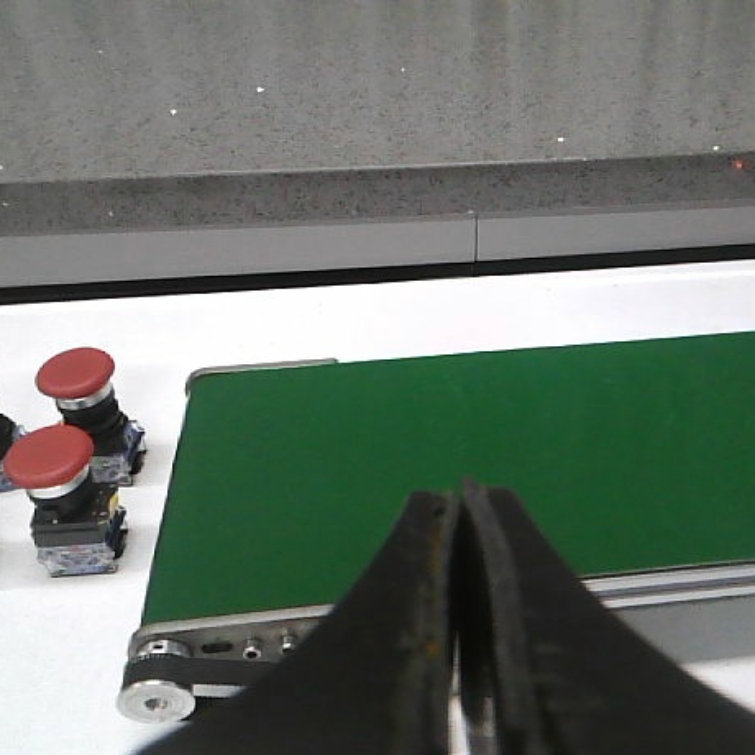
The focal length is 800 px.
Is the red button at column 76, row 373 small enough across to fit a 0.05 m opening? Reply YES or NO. YES.
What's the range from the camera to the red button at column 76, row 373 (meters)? 0.416
